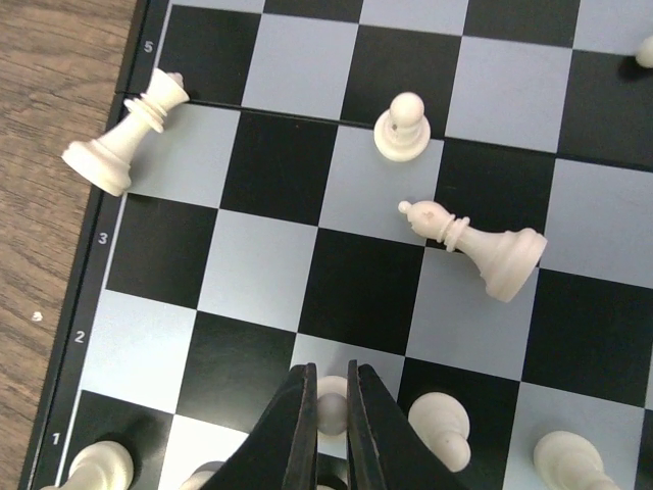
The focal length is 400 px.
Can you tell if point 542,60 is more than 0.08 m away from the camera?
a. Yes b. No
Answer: a
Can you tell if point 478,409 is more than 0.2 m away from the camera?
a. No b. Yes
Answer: a
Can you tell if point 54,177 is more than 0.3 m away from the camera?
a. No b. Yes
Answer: a
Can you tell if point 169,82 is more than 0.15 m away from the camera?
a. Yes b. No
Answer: b
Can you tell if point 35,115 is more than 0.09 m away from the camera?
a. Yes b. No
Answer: a
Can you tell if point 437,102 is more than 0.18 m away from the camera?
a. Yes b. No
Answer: b
